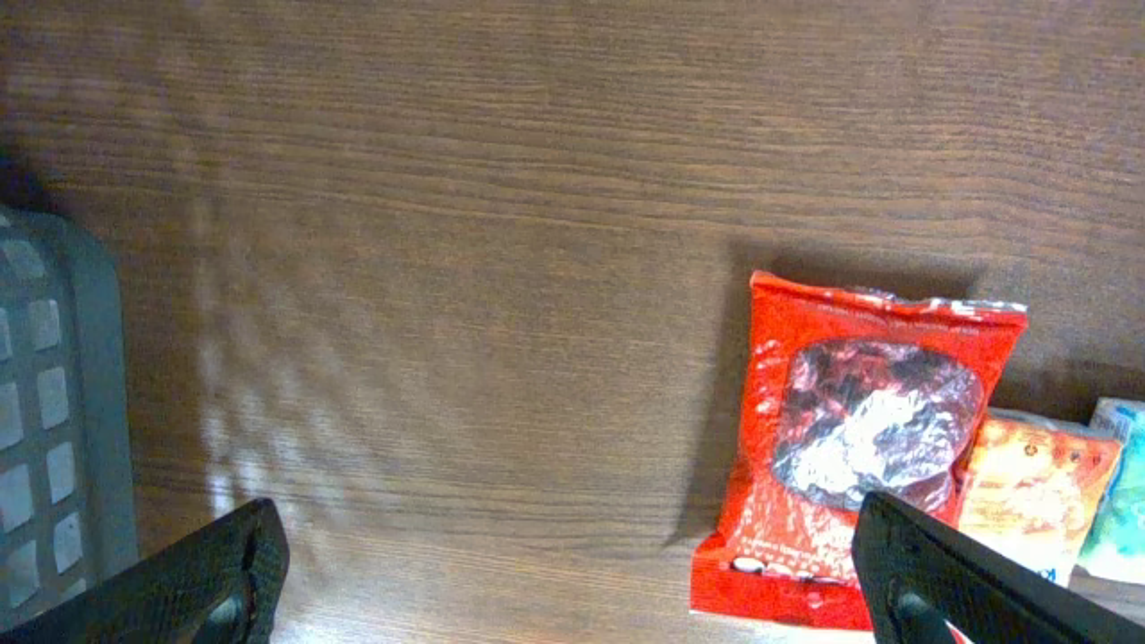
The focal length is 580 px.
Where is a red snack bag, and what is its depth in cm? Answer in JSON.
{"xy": [877, 365], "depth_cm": 24.2}
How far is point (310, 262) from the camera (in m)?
0.292
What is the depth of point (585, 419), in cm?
29.2
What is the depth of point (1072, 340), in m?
0.260
